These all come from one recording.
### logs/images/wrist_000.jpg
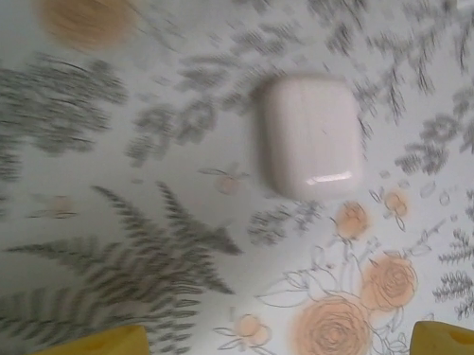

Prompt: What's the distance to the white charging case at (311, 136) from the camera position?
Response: Approximately 170 millimetres

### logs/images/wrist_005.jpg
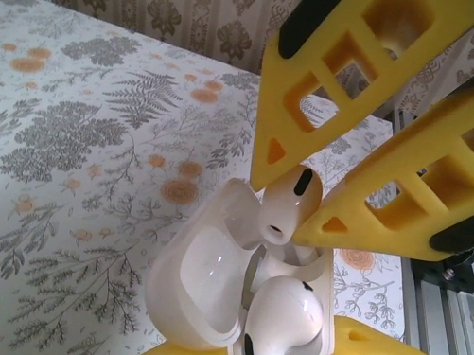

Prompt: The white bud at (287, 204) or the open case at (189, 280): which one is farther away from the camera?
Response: The white bud

